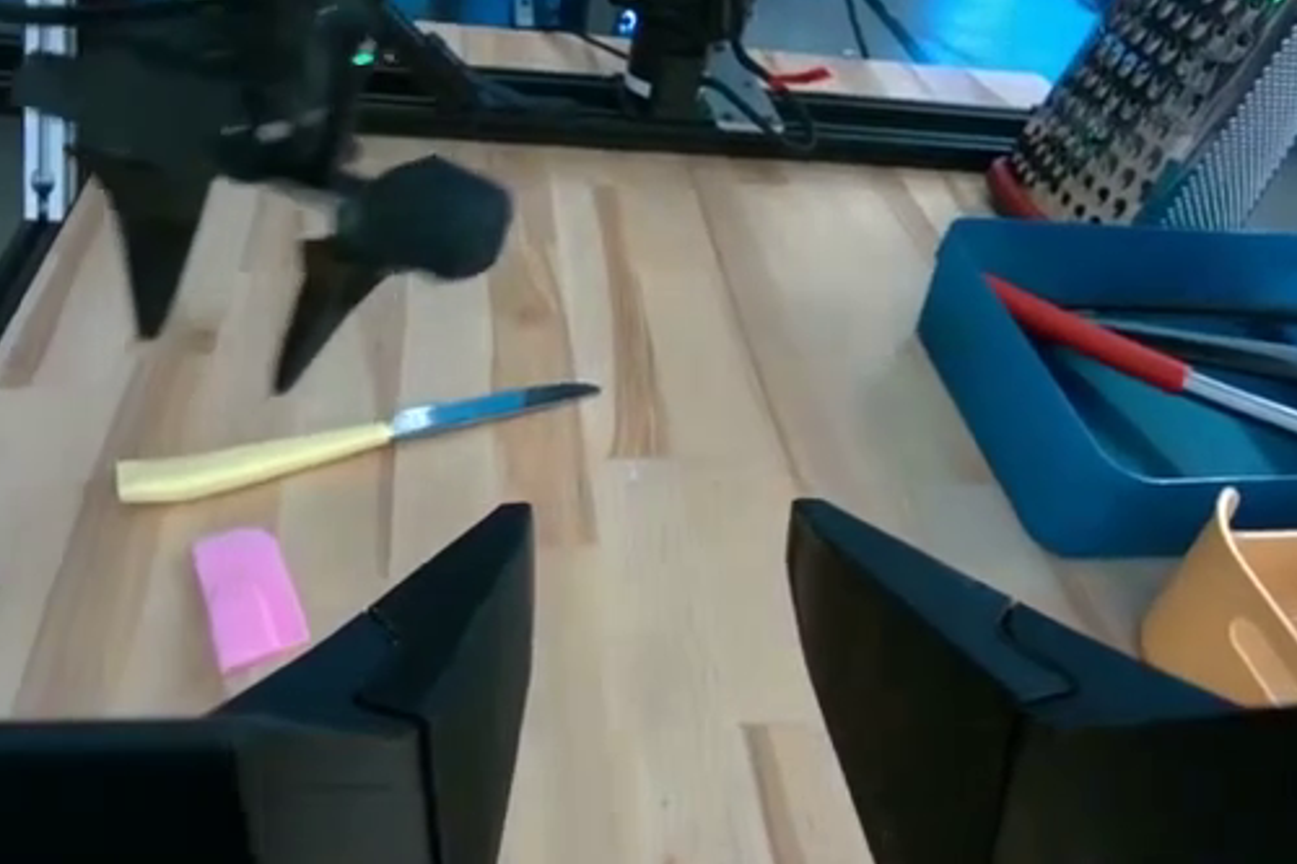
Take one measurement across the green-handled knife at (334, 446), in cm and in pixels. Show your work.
Real span ≈ 19.0 cm
Edges: (116, 488), (552, 406)
Apparent span = √((552 − 116)² + (488 − 406)²) = 444 px
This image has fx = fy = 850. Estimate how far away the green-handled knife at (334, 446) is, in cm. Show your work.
Depth = focal length × real span ÷ apparent span = 850 × 19.0 ÷ 444 = 36.4 cm
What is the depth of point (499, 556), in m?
0.087
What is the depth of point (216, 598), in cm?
31.3
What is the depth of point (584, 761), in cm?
29.6
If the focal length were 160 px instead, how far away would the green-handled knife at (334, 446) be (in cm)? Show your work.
Depth = focal length × real span ÷ apparent span = 160 × 19.0 ÷ 444 = 6.8 cm
